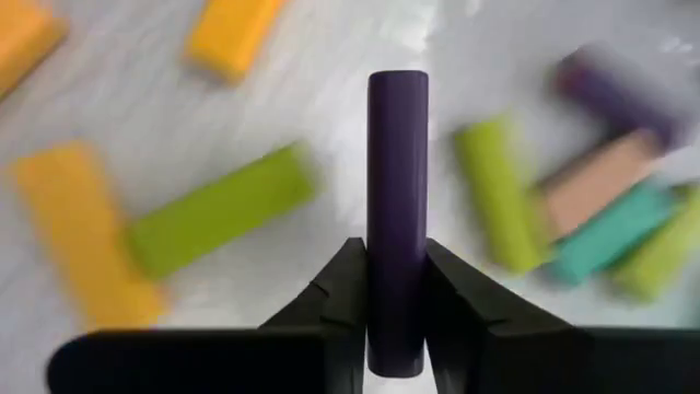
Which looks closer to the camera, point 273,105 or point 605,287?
point 273,105

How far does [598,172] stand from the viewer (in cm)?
18.3

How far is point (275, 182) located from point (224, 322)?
6.5 cm

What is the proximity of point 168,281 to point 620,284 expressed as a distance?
0.737ft

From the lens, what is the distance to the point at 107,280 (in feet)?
0.429

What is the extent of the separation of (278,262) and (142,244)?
54mm

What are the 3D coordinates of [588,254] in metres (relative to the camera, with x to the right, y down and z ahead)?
(0.122, 0.028, 0.180)

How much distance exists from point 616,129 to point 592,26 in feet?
0.201

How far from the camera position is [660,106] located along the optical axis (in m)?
0.196

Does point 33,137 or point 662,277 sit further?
point 662,277

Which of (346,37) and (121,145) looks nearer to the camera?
(121,145)

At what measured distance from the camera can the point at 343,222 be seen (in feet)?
0.548

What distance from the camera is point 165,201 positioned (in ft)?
0.492

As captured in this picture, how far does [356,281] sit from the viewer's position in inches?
3.04

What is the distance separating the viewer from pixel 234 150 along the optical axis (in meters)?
0.157

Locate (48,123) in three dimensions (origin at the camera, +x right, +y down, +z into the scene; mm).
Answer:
(-120, -30, 141)

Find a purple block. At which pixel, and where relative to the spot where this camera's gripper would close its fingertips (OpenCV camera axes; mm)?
[396, 176], offset (1, -24, -24)

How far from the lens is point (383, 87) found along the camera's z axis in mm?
84
